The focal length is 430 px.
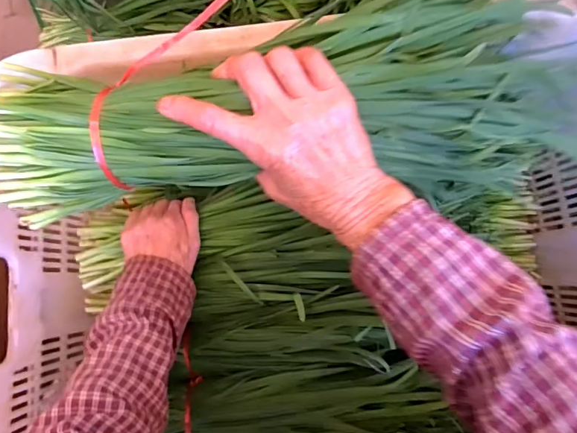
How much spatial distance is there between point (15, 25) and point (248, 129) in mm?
759

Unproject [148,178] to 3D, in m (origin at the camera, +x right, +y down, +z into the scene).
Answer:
(-0.109, -0.030, 0.327)

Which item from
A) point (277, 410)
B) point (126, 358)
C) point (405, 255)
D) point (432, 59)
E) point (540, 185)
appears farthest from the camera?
point (540, 185)

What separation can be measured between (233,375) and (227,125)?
1.167 ft

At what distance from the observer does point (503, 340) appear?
0.791 feet

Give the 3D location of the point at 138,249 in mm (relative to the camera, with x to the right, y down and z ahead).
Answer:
(-171, 37, 482)

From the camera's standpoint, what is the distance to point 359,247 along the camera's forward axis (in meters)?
0.277

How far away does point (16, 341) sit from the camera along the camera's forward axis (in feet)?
1.377

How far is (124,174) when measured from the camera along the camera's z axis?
0.324 meters

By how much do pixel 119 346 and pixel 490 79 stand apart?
0.389m

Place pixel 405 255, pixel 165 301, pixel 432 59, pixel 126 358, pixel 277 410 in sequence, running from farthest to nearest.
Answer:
1. pixel 277 410
2. pixel 165 301
3. pixel 126 358
4. pixel 432 59
5. pixel 405 255

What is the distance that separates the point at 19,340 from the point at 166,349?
0.482 ft

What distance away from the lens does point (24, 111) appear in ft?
0.976

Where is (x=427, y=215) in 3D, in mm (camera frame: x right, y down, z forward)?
(88, -1, 274)

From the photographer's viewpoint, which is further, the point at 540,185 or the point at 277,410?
the point at 540,185

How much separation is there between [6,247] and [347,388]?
1.279 ft

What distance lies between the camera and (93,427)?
35.3cm

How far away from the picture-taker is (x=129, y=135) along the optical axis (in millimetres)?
302

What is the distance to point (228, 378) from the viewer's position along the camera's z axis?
1.691 ft

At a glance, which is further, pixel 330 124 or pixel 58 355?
pixel 58 355

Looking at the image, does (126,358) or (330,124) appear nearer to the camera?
(330,124)

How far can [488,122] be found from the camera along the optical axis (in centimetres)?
30.9

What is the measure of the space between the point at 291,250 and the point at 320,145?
0.815 feet
